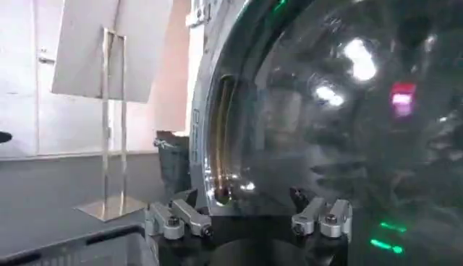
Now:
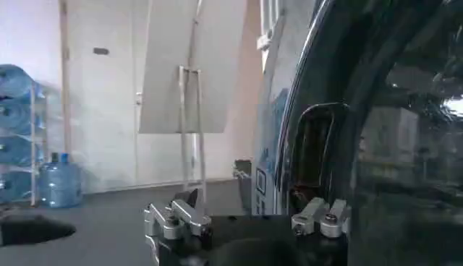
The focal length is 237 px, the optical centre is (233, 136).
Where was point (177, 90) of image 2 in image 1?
[100, 53]
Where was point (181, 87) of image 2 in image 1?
[104, 51]
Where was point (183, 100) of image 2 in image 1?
[106, 64]
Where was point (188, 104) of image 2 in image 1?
[111, 69]
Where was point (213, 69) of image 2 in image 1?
[140, 37]
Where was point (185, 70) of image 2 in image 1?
[110, 33]
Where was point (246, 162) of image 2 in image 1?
[167, 132]
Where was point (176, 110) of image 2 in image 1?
[98, 74]
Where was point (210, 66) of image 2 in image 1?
[137, 34]
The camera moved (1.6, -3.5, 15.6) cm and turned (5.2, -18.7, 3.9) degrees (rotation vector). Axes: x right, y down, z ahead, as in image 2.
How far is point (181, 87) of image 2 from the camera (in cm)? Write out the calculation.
In image 1: (104, 51)
Lens distortion: small
Corrected for the turn = (104, 51) rotated by (-5.2, 18.7, -3.9) degrees = (190, 88)
Parallax in x = 190 − 181 = 9 px, too small to triangulate
Estimated depth ≈ 139.3 cm
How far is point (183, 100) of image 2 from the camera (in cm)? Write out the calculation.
In image 1: (106, 64)
Lens distortion: small
Corrected for the turn = (106, 64) rotated by (-5.2, 18.7, -3.9) degrees = (192, 99)
Parallax in x = 192 − 183 = 9 px, too small to triangulate
Estimated depth ≈ 140.8 cm
